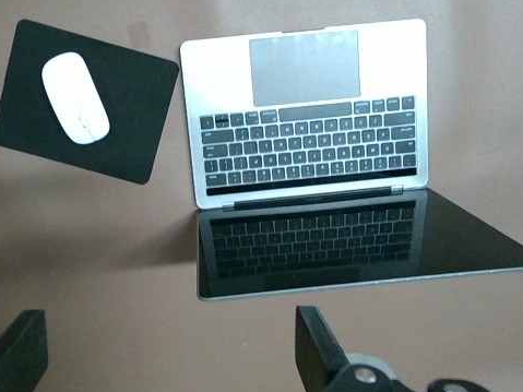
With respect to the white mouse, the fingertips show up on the right side of the frame.
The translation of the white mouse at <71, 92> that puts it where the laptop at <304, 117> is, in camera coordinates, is 284 mm right, 28 mm down and 23 mm forward.
